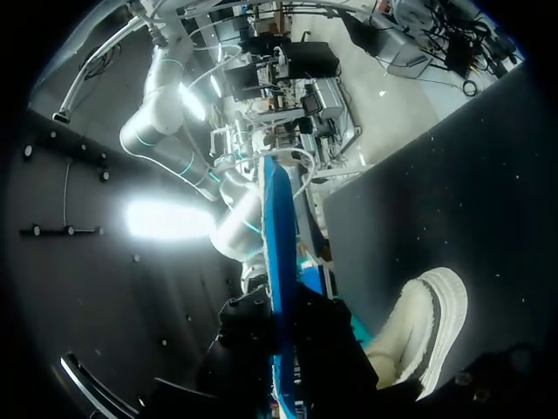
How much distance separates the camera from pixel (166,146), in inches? 19.4in
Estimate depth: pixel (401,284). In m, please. 0.239m
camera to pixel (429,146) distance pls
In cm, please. 13.5cm
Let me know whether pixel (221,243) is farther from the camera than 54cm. No
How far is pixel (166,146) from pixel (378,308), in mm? 756mm
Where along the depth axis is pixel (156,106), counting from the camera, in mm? 384mm
